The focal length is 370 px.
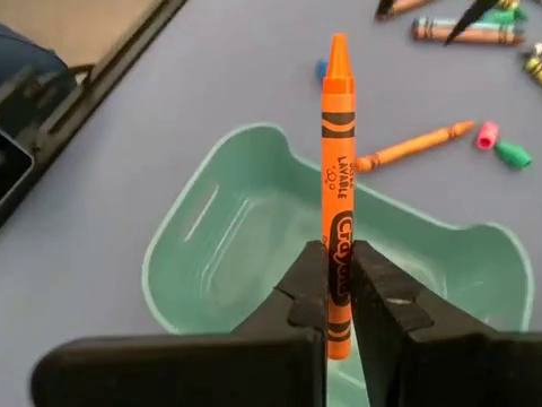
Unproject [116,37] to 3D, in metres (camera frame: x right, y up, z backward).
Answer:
(-0.110, 0.119, -0.274)

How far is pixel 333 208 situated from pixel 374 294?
0.030 metres

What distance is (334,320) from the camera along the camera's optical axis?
0.106m

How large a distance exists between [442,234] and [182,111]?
0.182 m

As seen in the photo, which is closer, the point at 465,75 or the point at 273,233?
the point at 273,233

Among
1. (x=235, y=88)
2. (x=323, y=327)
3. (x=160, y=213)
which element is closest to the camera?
(x=323, y=327)

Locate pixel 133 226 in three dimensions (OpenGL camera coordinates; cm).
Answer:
(-8.0, -1.4, -22.5)

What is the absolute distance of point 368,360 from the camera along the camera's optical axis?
0.082 meters

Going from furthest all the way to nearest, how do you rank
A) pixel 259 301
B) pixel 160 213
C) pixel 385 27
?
pixel 385 27 → pixel 160 213 → pixel 259 301

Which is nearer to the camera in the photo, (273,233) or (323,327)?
(323,327)

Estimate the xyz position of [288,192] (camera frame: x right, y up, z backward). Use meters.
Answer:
(0.011, 0.006, -0.223)

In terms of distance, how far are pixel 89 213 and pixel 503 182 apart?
26.3 cm

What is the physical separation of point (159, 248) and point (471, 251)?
0.490 ft

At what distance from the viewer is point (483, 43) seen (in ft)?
0.913

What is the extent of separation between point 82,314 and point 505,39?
350 millimetres

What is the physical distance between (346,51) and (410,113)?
0.180 metres

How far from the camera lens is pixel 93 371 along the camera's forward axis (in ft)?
0.122

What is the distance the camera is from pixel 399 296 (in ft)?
0.228

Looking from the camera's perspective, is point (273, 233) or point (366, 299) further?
point (273, 233)

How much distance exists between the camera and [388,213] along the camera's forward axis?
0.645 ft

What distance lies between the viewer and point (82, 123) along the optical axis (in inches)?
9.91

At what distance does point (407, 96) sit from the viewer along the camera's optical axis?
0.849 ft

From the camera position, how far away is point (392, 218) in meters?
0.199
